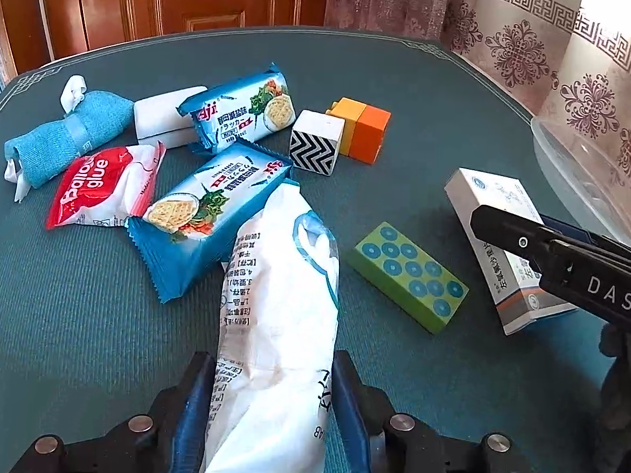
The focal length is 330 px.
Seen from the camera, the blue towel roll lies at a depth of 18.7 cm.
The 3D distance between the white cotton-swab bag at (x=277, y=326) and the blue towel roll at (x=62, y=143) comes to 20.6 cm.
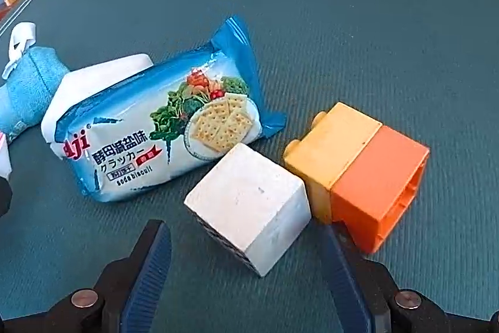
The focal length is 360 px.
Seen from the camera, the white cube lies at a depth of 11.2 cm.
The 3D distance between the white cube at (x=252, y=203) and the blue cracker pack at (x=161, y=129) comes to 5.1 cm.
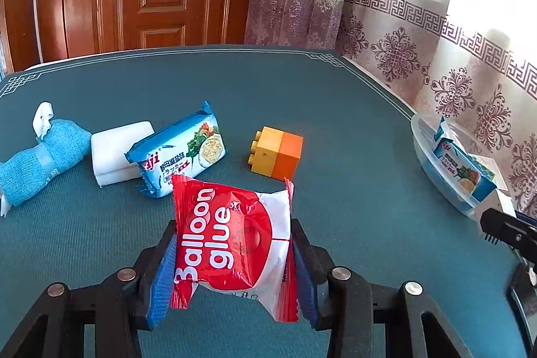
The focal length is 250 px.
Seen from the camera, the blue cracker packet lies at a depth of 18.9 cm.
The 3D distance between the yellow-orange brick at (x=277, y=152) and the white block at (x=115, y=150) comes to 13.4 cm.
